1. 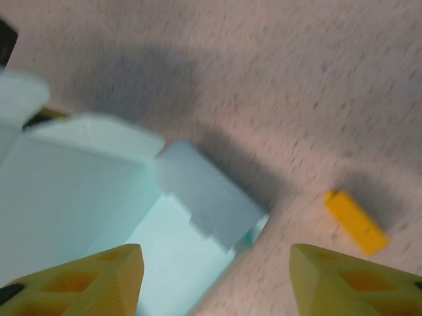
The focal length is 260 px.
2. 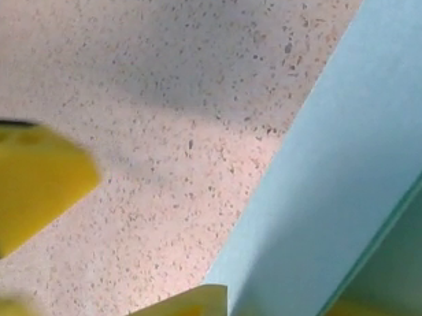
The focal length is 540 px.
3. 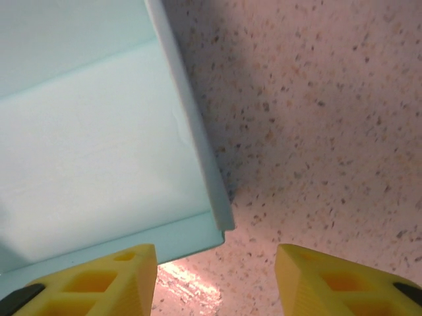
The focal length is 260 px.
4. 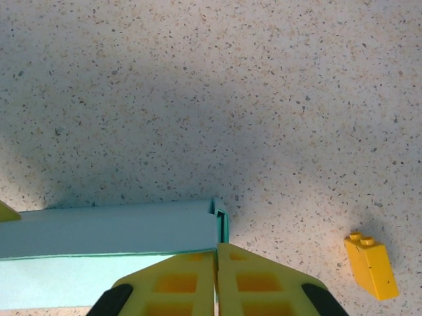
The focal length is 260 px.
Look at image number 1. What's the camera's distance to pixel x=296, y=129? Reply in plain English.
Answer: In camera coordinates, pixel x=296, y=129 has a depth of 212 mm.
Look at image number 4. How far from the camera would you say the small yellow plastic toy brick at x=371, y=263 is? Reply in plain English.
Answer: The picture puts the small yellow plastic toy brick at x=371, y=263 at a depth of 185 mm.
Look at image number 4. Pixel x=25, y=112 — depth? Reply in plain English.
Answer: Seen from the camera, pixel x=25, y=112 lies at a depth of 228 mm.
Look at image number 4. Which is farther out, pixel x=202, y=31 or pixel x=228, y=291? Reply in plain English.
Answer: Between pixel x=228, y=291 and pixel x=202, y=31, the one that lies farther from the camera is pixel x=202, y=31.
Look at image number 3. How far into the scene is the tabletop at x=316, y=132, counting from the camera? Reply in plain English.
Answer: The camera is separated from the tabletop at x=316, y=132 by 135 mm.
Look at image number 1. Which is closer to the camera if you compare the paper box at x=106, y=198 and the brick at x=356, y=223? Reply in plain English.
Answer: Between the paper box at x=106, y=198 and the brick at x=356, y=223, the one more in the foreground is the brick.
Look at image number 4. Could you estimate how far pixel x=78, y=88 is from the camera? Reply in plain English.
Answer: From where the picture was taken, pixel x=78, y=88 is about 229 mm away.
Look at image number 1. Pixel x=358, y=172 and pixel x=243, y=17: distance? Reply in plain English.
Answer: Taking depth into account, pixel x=358, y=172 and pixel x=243, y=17 are 182 mm apart.
